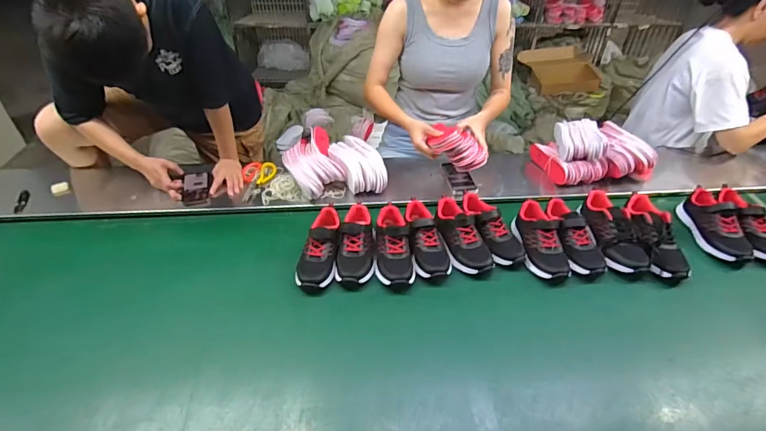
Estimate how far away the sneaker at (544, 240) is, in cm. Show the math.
Edges: (524, 201), (555, 281)
Real span parallel to the image plane: about 21.5 cm
Span in the image = sqrt((555 - 524)^2 + (281 - 201)^2) = 86 px
Focal length: about 410 px
Depth = focal length * real span / span in the image = 410 * 21.5 / 86 = 102.5 cm
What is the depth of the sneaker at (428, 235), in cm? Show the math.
Edges: (417, 199), (435, 280)
Real span parallel to the image plane: about 20.5 cm
Span in the image = sqrt((435 - 417)^2 + (280 - 199)^2) = 83 px
Depth = focal length * real span / span in the image = 410 * 20.5 / 83 = 101.3 cm
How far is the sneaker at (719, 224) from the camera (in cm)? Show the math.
Edges: (695, 188), (746, 262)
Real span parallel to the image plane: about 23.1 cm
Span in the image = sqrt((746 - 695)^2 + (262 - 188)^2) = 90 px
Depth = focal length * real span / span in the image = 410 * 23.1 / 90 = 105.2 cm
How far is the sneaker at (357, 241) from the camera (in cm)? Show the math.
Edges: (354, 204), (354, 288)
Real span parallel to the image plane: about 20.8 cm
Span in the image = 288 - 204 = 84 px
Depth = focal length * real span / span in the image = 410 * 20.8 / 84 = 101.5 cm
